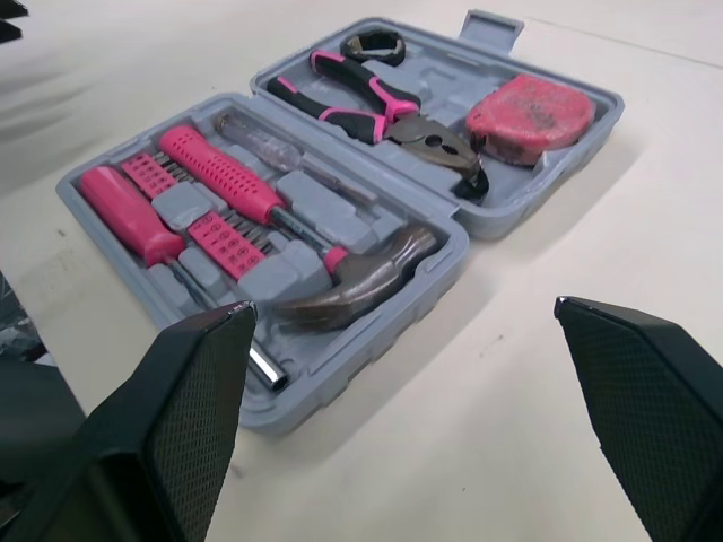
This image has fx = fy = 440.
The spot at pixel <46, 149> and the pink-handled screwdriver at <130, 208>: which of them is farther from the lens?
The spot at pixel <46, 149> lies farther out.
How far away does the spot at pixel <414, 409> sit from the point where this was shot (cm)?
Maybe 16.2cm.
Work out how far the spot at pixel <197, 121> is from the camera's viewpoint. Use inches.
That's 10.7in.
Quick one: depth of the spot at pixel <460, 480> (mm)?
Maybe 144mm.
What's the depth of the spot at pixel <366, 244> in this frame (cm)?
Close to 20.0cm.
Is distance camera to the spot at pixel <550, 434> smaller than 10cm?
No.
